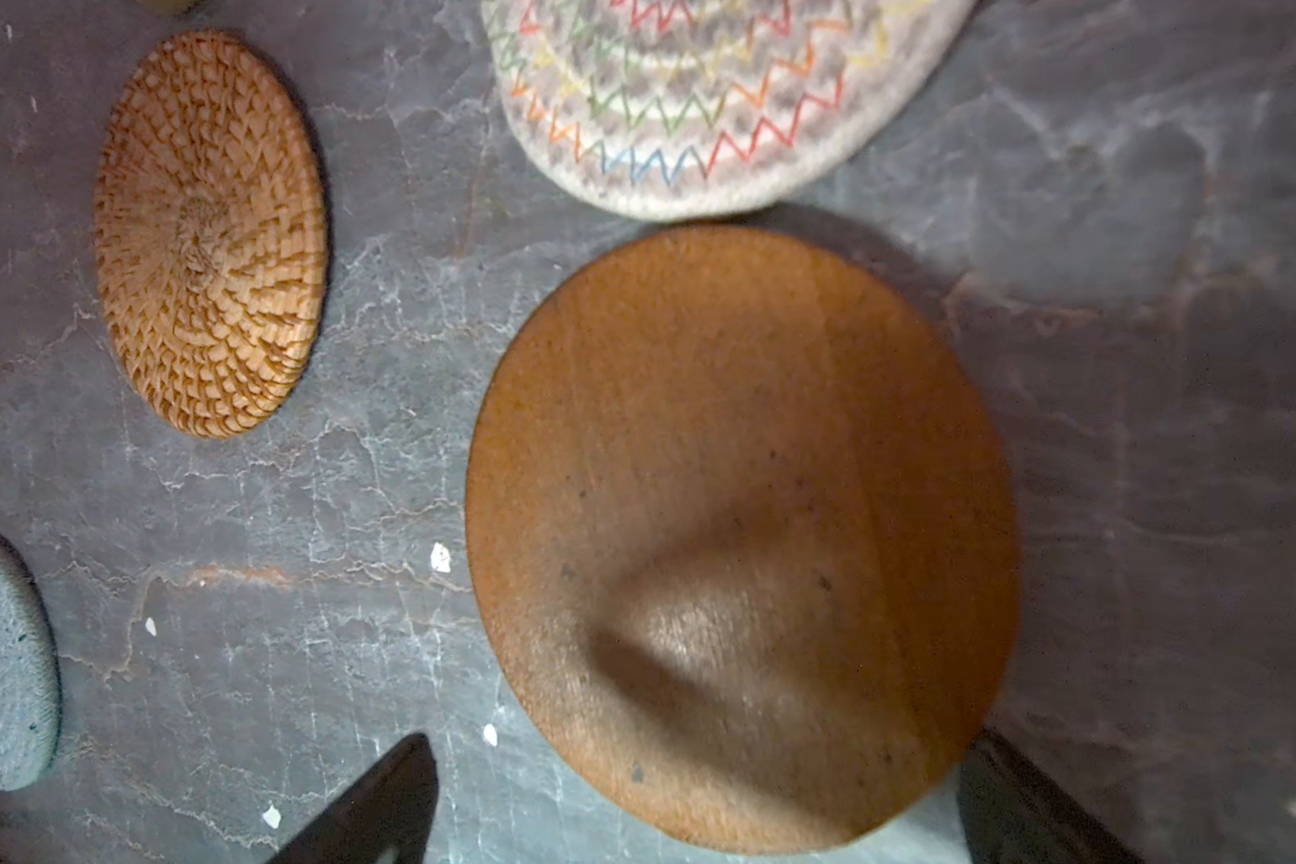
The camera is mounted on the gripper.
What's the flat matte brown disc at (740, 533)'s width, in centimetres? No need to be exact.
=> ~11 centimetres.
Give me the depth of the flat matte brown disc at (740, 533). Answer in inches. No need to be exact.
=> ~4 inches.
